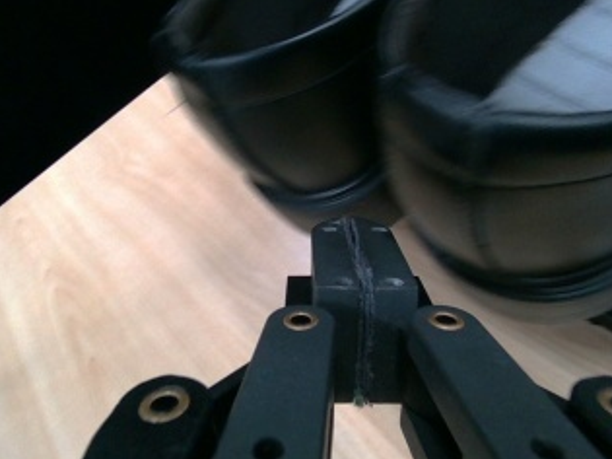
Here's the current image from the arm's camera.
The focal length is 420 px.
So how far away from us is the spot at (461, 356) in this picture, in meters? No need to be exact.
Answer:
About 0.06 meters.
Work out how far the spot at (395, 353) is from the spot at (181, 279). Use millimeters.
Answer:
That's roughly 267 millimeters.
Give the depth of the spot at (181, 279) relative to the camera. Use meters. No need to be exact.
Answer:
I'd say 0.32 meters.
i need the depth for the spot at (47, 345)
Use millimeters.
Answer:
Looks like 332 millimeters.
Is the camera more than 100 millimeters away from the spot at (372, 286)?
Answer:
No
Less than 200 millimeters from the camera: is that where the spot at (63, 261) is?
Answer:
No
